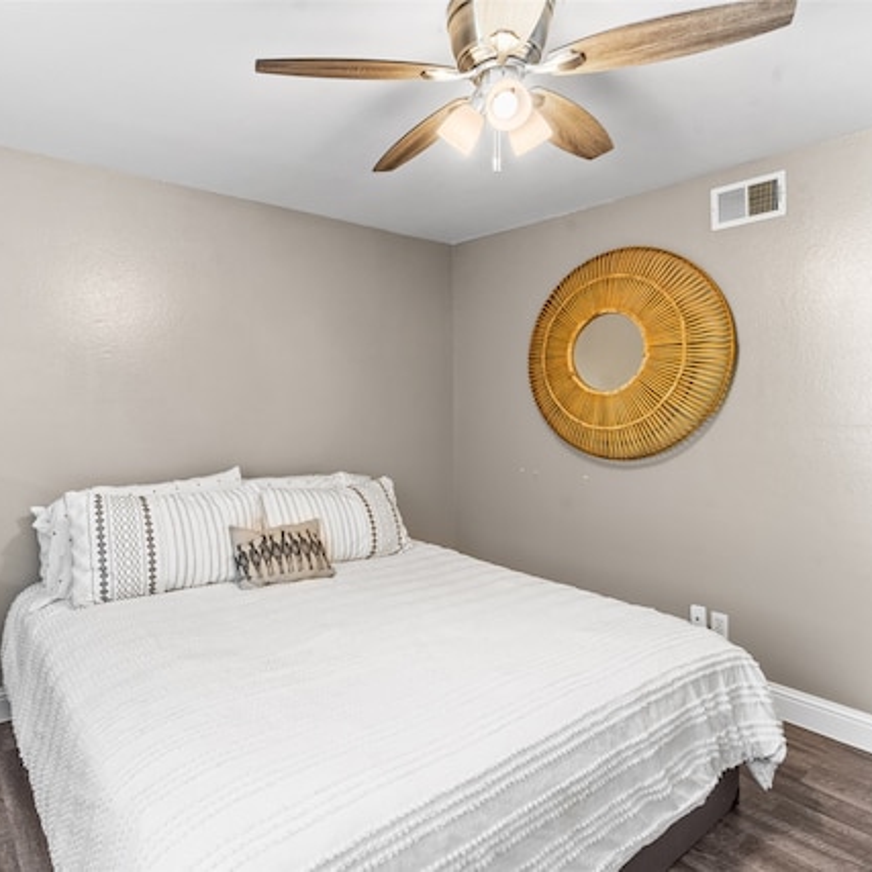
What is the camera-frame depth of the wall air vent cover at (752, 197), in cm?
267.0
